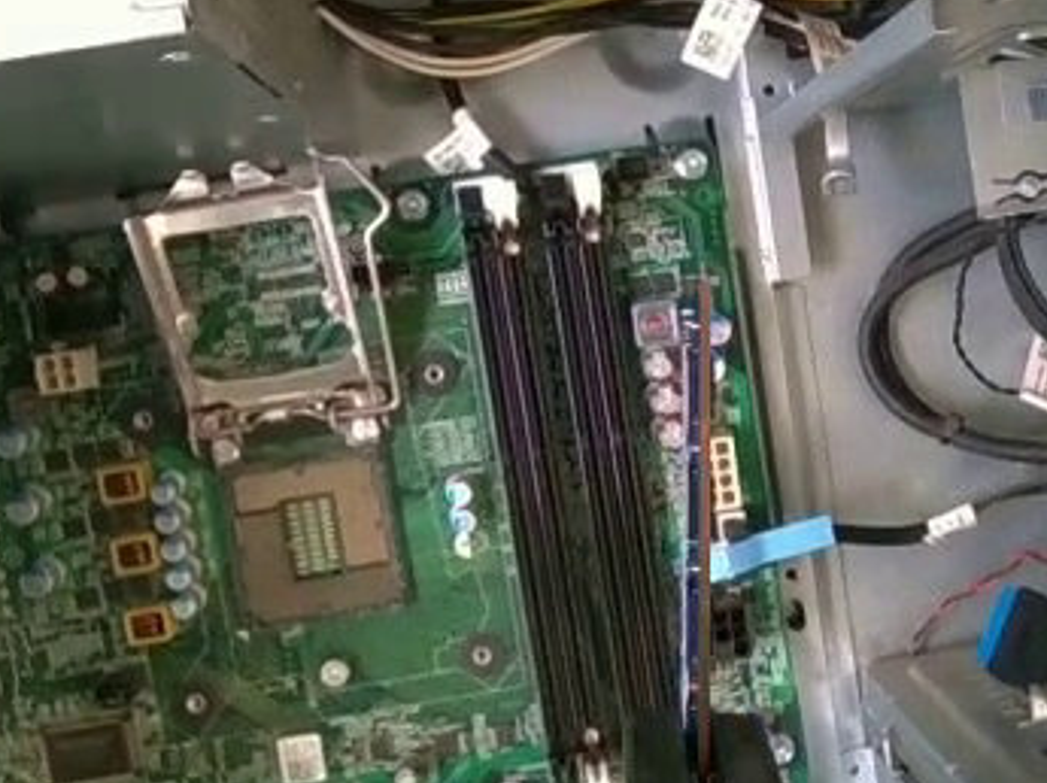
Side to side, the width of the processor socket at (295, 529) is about 3.9cm.
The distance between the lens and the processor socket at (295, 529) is 30.7cm.
